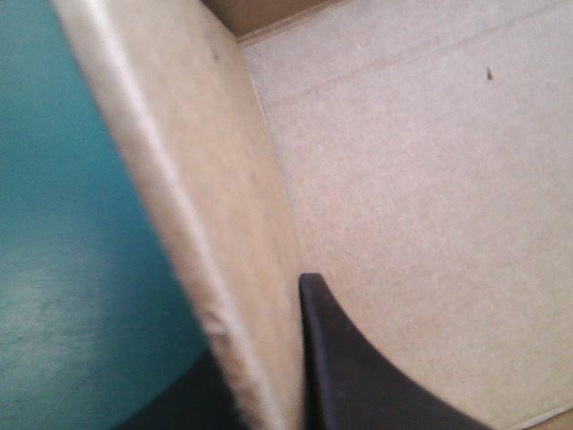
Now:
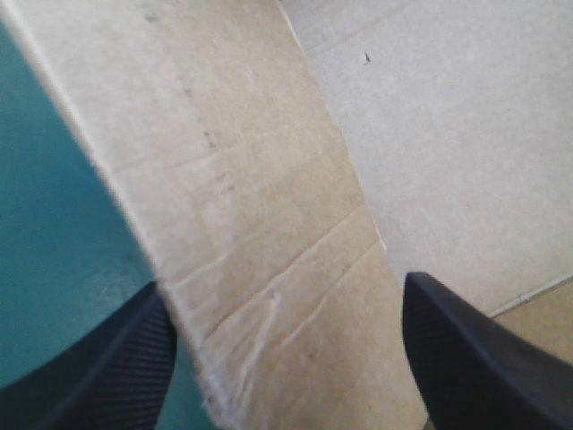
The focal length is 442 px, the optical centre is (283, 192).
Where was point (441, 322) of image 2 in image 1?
on the gripper
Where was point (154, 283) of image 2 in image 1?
on the gripper
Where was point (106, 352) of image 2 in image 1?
on the gripper
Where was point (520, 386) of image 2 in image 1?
on the gripper
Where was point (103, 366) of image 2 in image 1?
on the gripper
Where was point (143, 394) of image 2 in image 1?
on the gripper
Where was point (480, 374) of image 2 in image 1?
on the gripper
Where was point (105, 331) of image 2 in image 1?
on the gripper
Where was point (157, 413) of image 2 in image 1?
on the gripper
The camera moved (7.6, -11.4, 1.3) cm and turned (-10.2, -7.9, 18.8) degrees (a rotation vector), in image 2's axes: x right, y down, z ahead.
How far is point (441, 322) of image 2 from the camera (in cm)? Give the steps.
Match in image 1: it moves with the camera, so can't triangulate
Depth by eye ≈ 9.3 cm
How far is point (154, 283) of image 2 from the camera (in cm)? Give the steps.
Match in image 1: it moves with the camera, so can't triangulate
Depth by eye ≈ 11.3 cm
